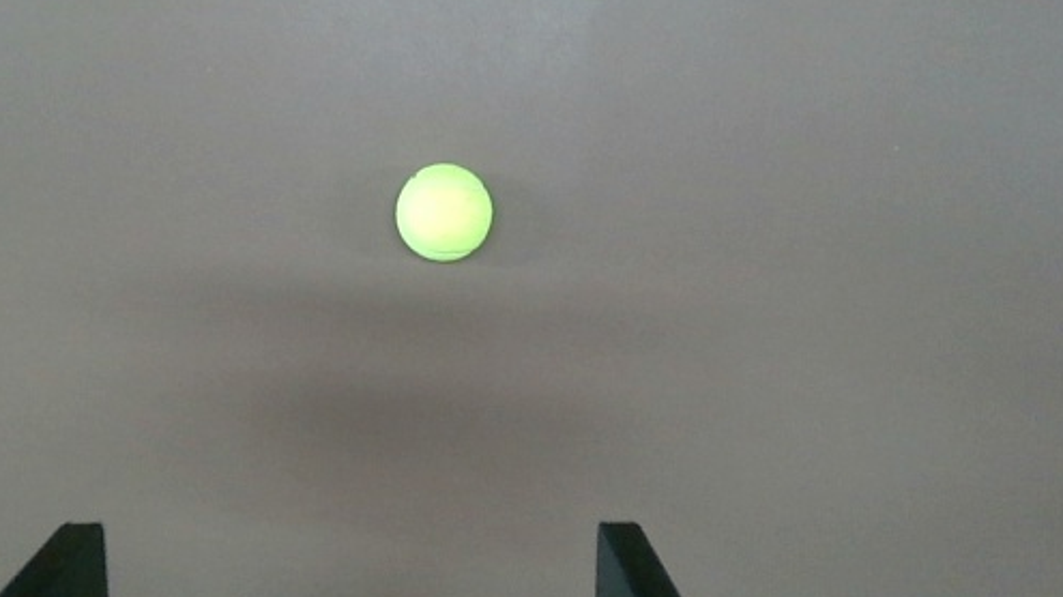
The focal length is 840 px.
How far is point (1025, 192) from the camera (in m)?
0.573
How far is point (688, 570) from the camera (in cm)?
62.7
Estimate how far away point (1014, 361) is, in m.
0.590
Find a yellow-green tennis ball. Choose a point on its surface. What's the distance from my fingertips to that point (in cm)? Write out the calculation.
Where the fingertips would meet: pixel (356, 538), depth ≈ 16.4 cm
Yellow-green tennis ball: pixel (441, 202), depth ≈ 55.6 cm
Ahead = object depth - fingertip depth = 55.6 - 16.4 = 39.2 cm
Right of the fingertips ≈ 3.2 cm
Down from the fingertips ≈ -7.6 cm
Distance = √(ahead² + right² + down²) = √(39.2² + 3.2² + (-7.6)²) = 40.1 cm
